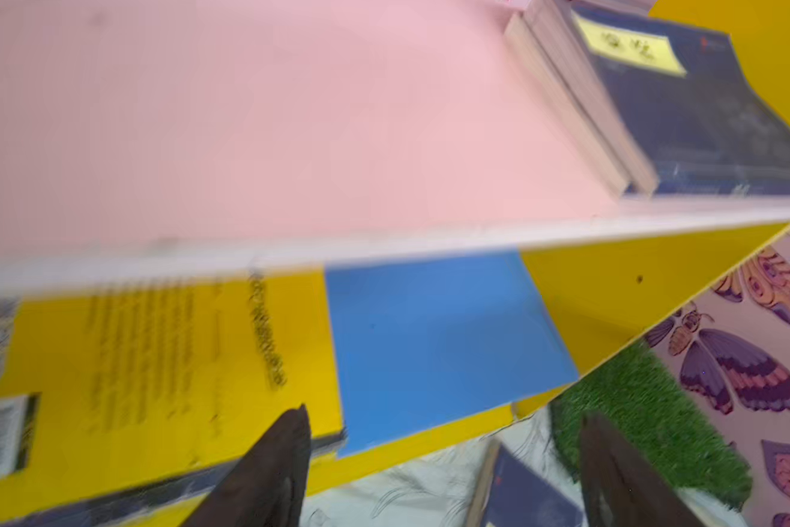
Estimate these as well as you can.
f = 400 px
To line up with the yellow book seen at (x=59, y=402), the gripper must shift left.
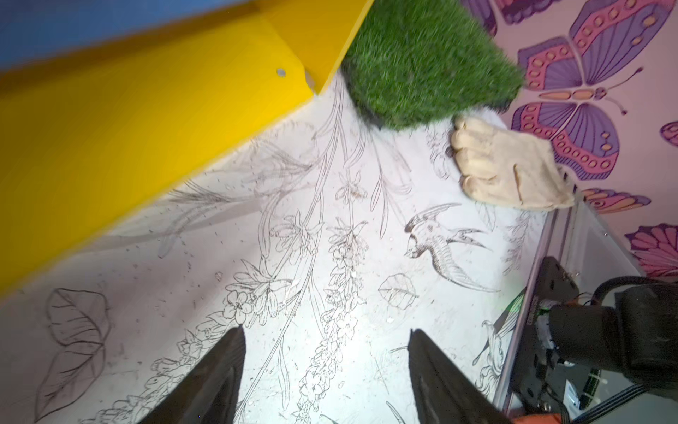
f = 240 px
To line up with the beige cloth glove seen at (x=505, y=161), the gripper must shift right.
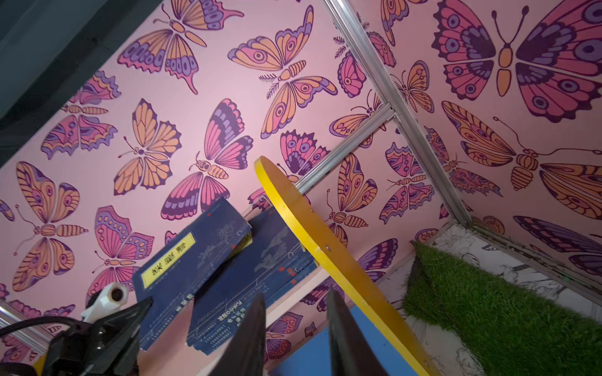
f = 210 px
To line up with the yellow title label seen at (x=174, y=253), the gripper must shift left.
